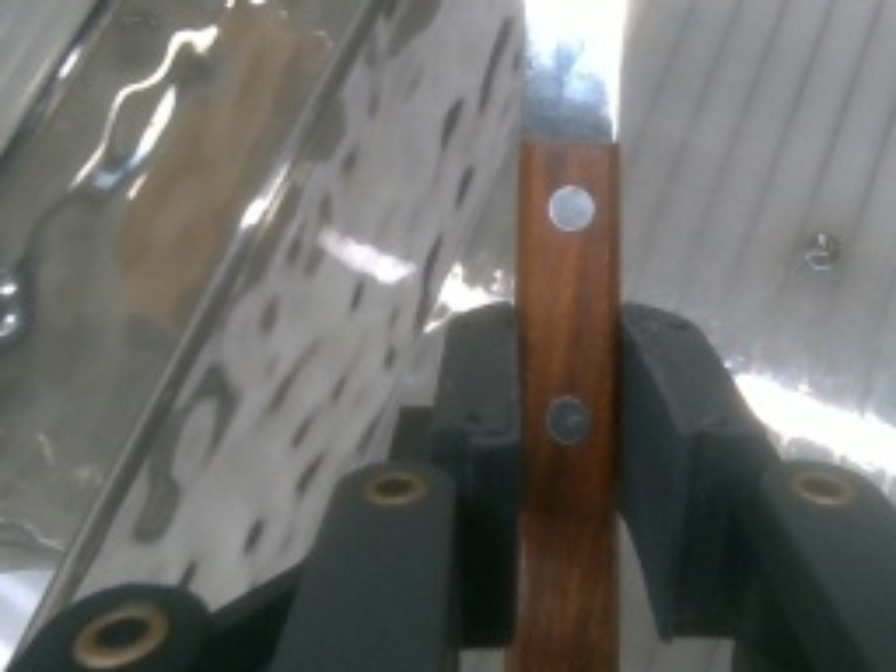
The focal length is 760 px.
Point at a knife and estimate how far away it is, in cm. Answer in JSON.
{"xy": [568, 491], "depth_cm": 8.7}
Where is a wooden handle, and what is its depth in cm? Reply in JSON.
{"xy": [565, 652], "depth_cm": 8.6}
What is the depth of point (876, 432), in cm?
15.2
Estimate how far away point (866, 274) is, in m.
0.161
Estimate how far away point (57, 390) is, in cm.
13.3
